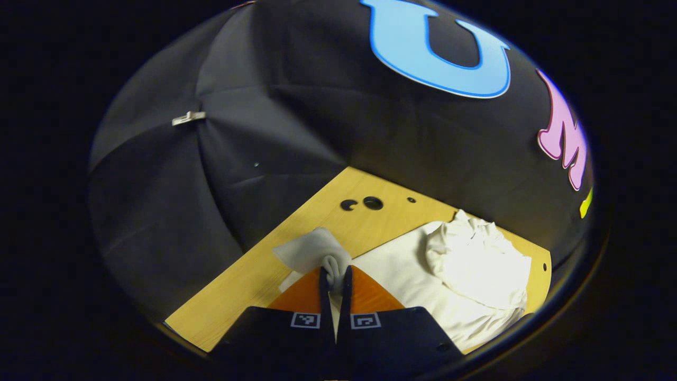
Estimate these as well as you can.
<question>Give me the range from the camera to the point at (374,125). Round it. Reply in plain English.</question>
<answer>Depth: 35 cm.</answer>
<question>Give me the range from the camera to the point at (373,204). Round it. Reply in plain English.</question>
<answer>Depth: 43 cm.</answer>
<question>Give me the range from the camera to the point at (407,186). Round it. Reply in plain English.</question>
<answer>Depth: 47 cm.</answer>
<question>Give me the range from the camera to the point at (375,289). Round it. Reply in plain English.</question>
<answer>Depth: 10 cm.</answer>
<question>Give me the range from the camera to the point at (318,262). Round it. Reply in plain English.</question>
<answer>Depth: 15 cm.</answer>
